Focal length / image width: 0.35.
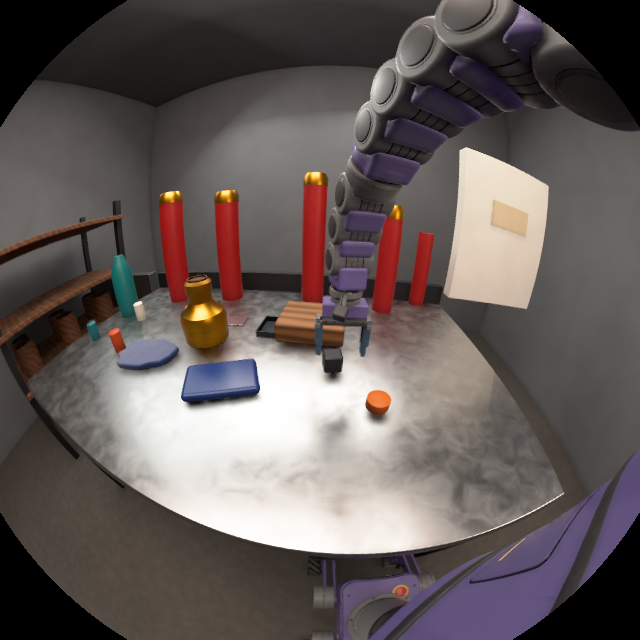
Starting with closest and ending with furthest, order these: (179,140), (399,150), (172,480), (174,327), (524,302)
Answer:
(399,150) → (172,480) → (174,327) → (524,302) → (179,140)

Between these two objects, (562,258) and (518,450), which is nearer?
(518,450)

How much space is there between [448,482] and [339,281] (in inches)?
17.31

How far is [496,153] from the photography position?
1449 millimetres

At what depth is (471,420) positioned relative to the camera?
0.415 metres

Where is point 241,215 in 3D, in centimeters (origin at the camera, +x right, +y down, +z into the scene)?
(-84.0, -111.8, 213.0)

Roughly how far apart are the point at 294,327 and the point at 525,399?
2.147 meters

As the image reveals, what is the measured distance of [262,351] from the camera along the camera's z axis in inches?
26.12

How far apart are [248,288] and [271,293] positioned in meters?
0.145

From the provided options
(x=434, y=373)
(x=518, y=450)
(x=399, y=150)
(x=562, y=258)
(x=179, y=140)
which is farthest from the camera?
(x=179, y=140)

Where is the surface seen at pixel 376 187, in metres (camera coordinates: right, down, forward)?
(0.078, -0.183, 0.267)

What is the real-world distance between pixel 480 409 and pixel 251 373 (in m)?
0.596

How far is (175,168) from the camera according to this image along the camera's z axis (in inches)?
74.09

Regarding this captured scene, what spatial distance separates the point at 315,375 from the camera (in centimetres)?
57.7

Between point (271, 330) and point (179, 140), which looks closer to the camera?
point (271, 330)

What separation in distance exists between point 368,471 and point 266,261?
2.300 meters

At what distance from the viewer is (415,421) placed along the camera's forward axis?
17.08 inches

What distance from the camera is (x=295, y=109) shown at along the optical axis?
5.124 ft

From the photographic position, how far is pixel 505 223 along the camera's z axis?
30.11 inches

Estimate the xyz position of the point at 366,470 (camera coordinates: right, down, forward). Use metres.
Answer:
(0.083, 0.269, 0.335)

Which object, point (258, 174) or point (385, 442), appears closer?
point (385, 442)

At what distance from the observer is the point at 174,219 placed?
2.703 ft

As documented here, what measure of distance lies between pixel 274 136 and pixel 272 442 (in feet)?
8.253
